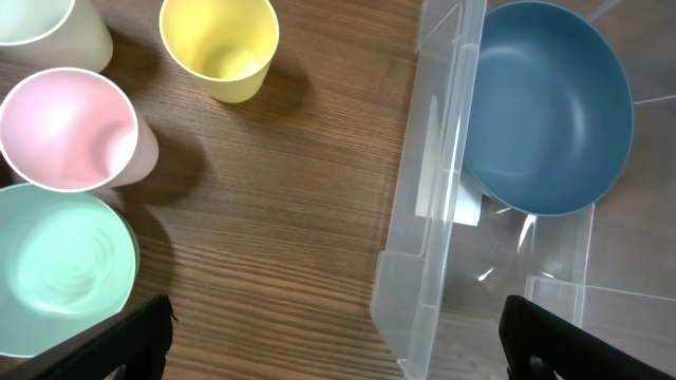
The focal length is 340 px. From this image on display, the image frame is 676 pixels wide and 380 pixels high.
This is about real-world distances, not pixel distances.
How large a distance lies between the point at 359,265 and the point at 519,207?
0.516 feet

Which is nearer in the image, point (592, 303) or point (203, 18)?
point (203, 18)

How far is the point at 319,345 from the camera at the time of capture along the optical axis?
12.37 inches

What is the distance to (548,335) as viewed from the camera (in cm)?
7.4

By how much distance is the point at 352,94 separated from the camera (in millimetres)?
333

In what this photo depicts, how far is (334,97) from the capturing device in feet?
1.081

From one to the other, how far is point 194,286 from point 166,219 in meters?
0.063

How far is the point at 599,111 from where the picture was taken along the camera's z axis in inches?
13.42

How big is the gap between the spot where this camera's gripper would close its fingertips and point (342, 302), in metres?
0.236

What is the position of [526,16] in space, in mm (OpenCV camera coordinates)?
(181, -168, 327)

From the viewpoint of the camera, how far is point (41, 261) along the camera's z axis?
270mm

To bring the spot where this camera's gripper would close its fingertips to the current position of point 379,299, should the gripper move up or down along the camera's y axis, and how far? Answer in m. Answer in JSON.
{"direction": "down", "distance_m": 0.062}

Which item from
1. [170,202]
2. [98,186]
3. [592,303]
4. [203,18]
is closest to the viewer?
[98,186]

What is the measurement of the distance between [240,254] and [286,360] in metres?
0.104

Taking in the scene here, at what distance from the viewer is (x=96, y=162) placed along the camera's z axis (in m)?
0.281

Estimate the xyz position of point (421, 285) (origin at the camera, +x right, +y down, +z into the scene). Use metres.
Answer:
(0.047, 0.054, 0.195)

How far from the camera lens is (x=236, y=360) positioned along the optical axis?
0.980 feet

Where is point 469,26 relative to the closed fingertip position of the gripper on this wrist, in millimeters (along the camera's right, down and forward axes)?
(82, -136, 117)

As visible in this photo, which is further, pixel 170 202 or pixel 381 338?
pixel 381 338

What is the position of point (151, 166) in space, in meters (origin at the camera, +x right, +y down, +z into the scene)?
(-0.151, -0.020, 0.275)

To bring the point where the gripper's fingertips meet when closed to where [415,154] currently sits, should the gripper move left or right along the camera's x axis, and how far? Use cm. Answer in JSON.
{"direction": "right", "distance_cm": 7.2}

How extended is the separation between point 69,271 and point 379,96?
0.310m

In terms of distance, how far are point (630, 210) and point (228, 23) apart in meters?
0.473

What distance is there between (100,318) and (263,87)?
23.2 cm

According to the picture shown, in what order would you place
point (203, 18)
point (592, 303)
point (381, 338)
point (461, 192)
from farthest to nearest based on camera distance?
point (592, 303), point (461, 192), point (381, 338), point (203, 18)

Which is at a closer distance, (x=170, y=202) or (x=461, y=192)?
(x=170, y=202)

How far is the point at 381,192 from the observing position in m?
0.334
